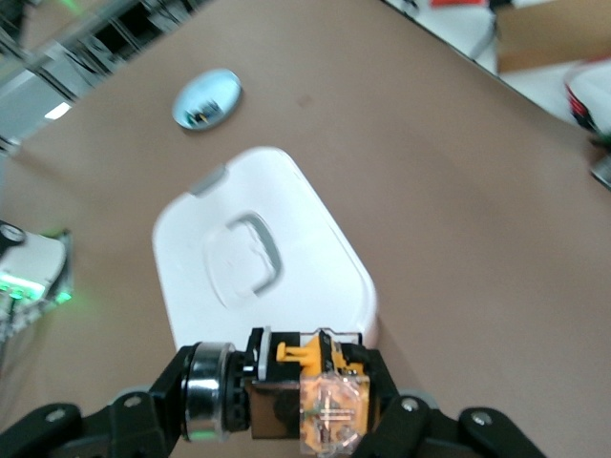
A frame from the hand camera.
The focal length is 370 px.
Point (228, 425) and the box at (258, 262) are 32.8 centimetres apart.
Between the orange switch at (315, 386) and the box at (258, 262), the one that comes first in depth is the orange switch.
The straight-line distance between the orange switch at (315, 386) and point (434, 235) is 46.9 centimetres.
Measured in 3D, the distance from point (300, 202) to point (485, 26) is 55.8 centimetres.
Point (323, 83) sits 80.6 centimetres from the camera.
